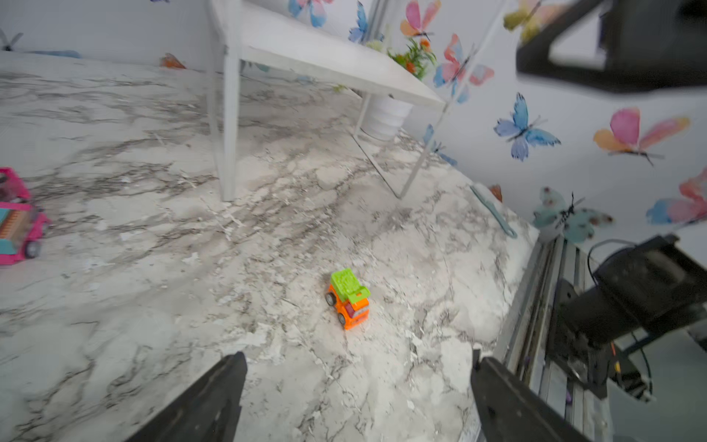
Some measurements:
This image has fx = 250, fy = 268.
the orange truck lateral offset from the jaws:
left by 0.9cm
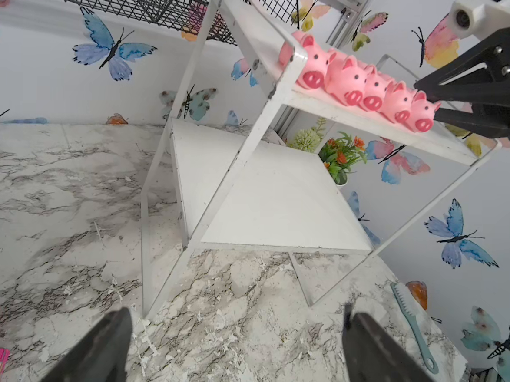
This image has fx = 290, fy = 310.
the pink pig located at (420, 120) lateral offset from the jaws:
right by 16.4cm
